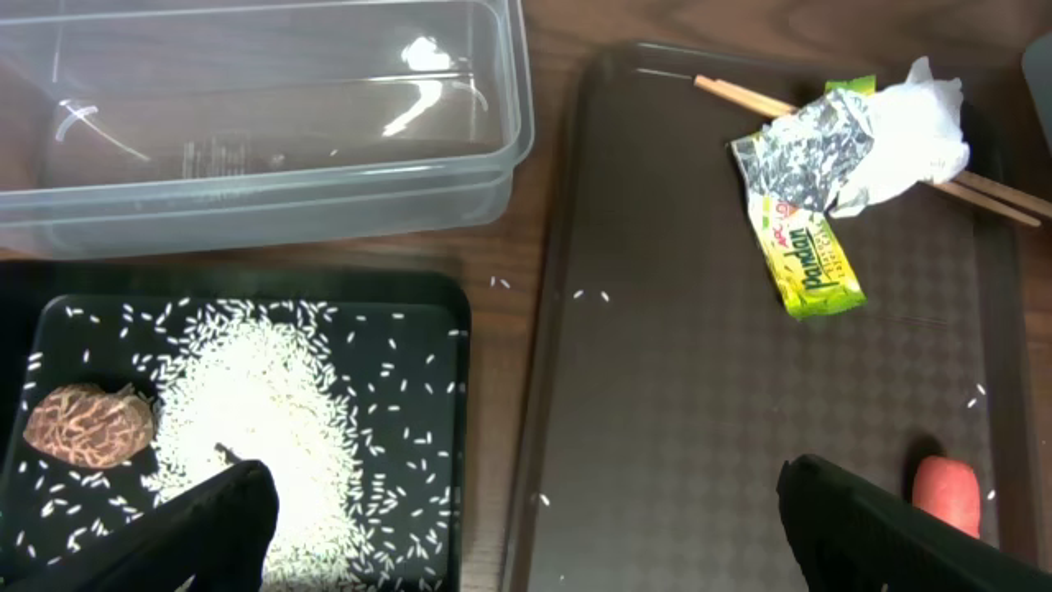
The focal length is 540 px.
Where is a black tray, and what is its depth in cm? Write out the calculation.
Position in the image: (692, 387)
Edges: (541, 317), (1021, 317)
Size in the image = 1021 - 541 = 480 px
Real size ≈ 31.6 cm
Distance from the camera = focal length × real size / size in the image = 540 × 31.6 / 480 = 35.5 cm
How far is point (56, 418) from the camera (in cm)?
28.2
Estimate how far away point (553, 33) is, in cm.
38.5
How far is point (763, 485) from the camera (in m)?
0.312
